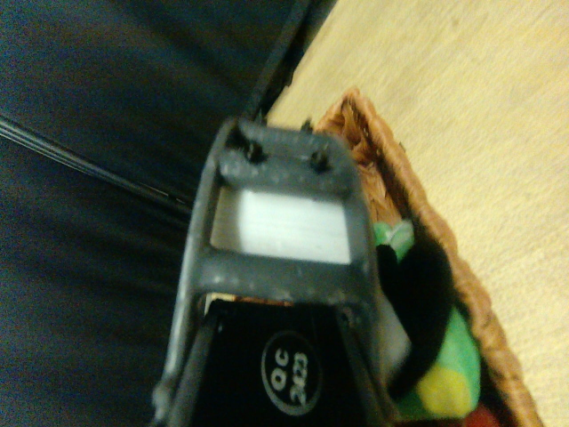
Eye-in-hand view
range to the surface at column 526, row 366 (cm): 13.5
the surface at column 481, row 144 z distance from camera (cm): 18.4
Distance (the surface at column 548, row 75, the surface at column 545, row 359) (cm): 15.8
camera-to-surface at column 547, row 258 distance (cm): 14.0
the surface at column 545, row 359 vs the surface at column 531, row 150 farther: surface at column 531, row 150
